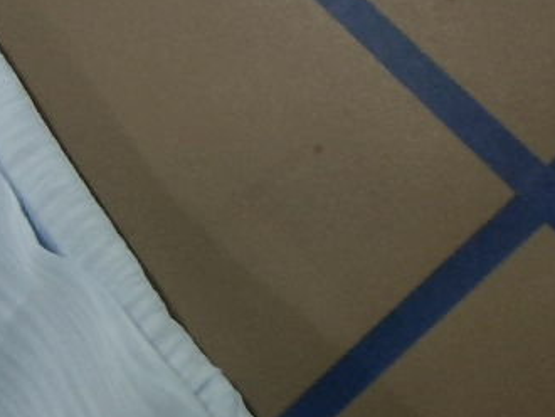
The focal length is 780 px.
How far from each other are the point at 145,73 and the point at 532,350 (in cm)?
13.9

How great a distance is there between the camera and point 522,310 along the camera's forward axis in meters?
0.184

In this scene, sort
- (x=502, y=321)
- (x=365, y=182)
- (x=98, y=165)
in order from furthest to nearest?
1. (x=98, y=165)
2. (x=365, y=182)
3. (x=502, y=321)

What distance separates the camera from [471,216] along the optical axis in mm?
194

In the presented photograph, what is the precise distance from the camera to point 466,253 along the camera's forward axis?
0.192m

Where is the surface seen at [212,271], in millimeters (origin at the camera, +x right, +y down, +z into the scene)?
(-18, 18, 217)

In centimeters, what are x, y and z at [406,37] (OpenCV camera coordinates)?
(3.5, -4.7, 21.0)

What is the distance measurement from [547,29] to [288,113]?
73mm

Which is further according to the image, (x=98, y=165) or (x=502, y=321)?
(x=98, y=165)

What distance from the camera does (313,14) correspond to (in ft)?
0.731

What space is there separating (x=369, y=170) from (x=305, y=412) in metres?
0.065

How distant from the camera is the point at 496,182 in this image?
0.193 metres

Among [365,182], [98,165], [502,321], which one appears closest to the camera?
[502,321]

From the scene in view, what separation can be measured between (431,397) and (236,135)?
91mm

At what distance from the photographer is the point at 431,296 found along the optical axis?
19.3 centimetres

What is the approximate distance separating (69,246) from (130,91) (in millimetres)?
52

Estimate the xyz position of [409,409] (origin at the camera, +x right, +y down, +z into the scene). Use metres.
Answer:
(0.032, 0.049, 0.189)

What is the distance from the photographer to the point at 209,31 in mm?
235

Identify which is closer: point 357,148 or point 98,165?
point 357,148

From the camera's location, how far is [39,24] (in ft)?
0.854

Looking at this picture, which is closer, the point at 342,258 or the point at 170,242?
the point at 342,258

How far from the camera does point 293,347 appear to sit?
0.669 feet

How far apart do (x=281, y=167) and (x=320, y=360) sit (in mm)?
54
